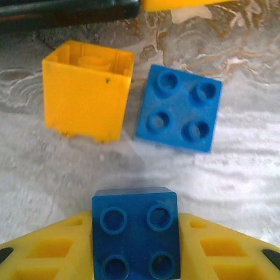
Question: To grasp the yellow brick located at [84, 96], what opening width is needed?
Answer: Approximately 32 millimetres

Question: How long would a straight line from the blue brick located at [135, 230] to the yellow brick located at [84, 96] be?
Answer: Approximately 52 millimetres

